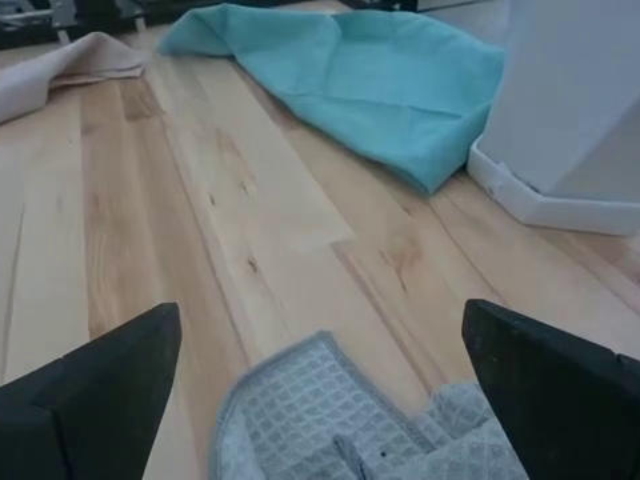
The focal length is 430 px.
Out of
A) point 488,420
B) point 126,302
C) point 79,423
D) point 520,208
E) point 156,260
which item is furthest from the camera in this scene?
point 520,208

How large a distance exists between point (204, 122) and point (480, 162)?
0.821 ft

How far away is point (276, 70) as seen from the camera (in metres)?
0.469

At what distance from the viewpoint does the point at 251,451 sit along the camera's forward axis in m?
0.170

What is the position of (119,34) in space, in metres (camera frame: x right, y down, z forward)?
(-0.289, -0.297, 0.596)

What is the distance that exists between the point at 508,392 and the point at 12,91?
50.7cm

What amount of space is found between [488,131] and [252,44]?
313mm

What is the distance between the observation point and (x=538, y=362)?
3.27 inches

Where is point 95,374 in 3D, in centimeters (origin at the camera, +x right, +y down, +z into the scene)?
(-3.6, 2.1, 6.6)

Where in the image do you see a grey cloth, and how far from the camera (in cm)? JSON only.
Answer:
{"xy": [319, 414], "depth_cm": 19.1}

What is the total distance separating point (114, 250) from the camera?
0.281 m

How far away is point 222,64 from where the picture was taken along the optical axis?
512 millimetres

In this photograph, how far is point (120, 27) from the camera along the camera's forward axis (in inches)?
23.47

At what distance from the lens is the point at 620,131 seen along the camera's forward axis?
9.61 inches

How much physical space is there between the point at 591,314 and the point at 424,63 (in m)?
0.333

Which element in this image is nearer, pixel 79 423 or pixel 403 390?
pixel 79 423

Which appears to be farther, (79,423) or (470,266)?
(470,266)

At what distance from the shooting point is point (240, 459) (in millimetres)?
161
